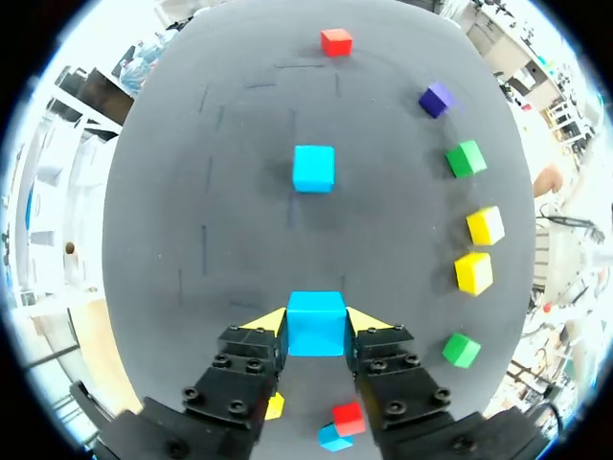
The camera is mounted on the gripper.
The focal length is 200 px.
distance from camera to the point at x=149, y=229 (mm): 173
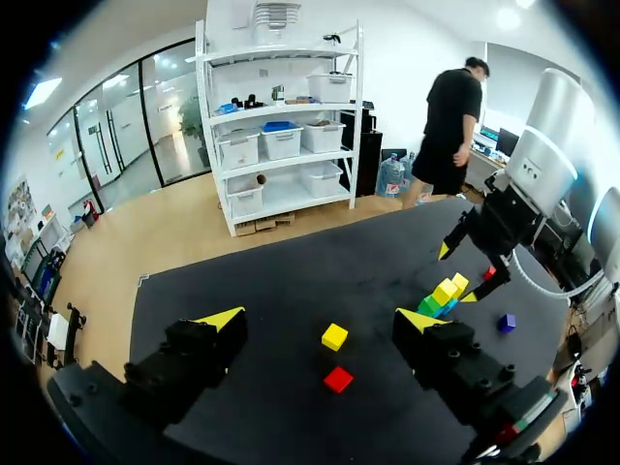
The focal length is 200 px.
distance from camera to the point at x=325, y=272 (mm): 425
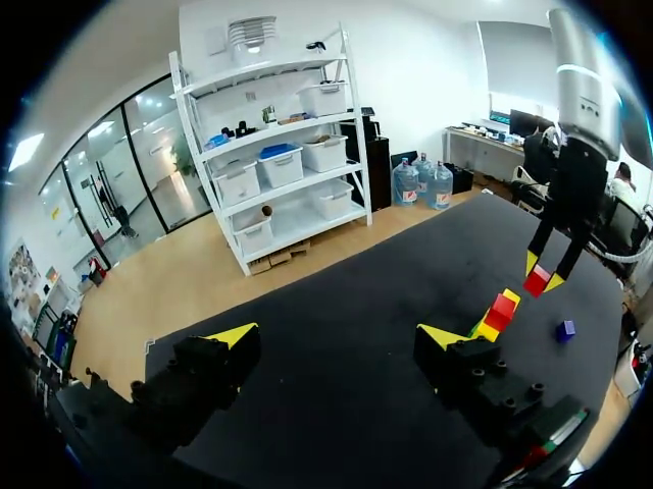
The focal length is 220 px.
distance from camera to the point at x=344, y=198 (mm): 1703
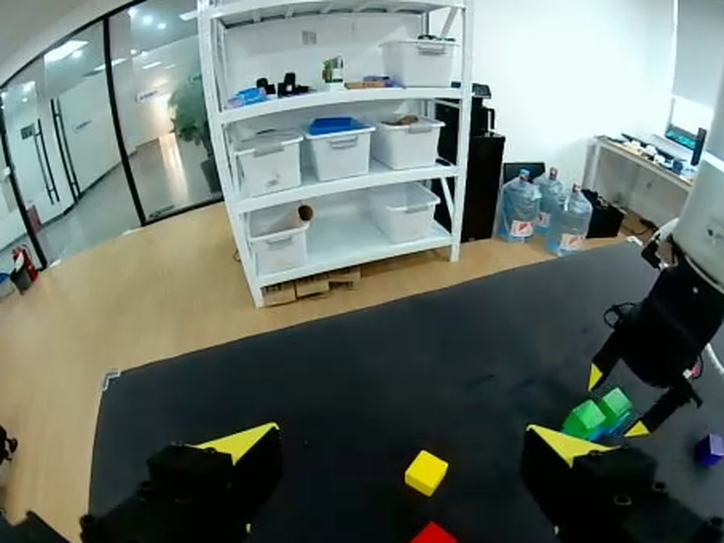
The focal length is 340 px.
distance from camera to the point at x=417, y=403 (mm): 364
